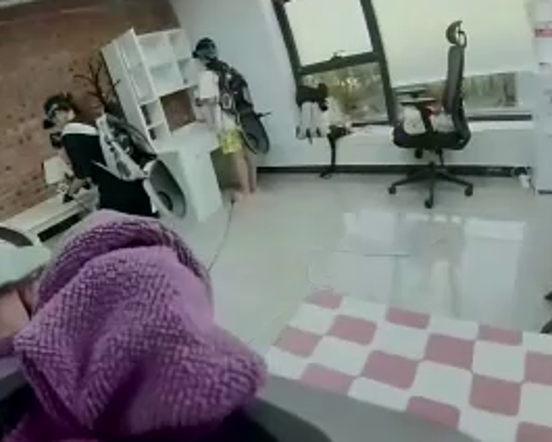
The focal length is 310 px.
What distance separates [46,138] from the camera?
7.287 ft

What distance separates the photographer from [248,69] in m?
3.527

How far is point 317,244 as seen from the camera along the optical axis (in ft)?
8.408

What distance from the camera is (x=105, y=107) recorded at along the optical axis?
8.215ft

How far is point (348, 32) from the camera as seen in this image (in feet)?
10.444

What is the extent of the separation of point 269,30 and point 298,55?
1.450 ft

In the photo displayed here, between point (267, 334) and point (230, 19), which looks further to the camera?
point (230, 19)

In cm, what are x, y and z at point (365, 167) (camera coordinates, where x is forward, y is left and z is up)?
(346.8, -92.1, 52.0)

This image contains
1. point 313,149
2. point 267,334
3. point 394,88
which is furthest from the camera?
point 313,149

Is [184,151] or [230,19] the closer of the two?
[184,151]

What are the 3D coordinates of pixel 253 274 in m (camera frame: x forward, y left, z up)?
(2.352, 0.152, -0.380)

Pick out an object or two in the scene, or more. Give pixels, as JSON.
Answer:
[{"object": "bunched purple cloth", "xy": [119, 365]}]

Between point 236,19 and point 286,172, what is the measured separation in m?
1.848

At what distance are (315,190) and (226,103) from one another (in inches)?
51.96

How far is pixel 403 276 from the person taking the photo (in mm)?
2116

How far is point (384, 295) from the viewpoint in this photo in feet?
6.578

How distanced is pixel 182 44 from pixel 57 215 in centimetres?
251.7

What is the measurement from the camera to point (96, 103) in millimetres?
2631
